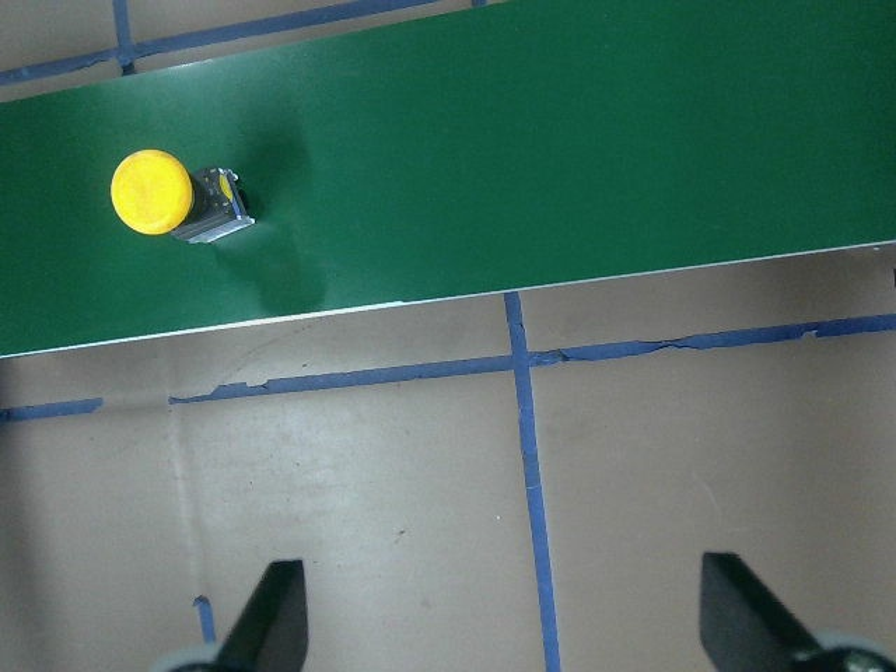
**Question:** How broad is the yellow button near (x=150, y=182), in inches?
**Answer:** 1.5 inches.

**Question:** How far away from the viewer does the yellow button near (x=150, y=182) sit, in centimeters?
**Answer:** 29.9 centimeters.

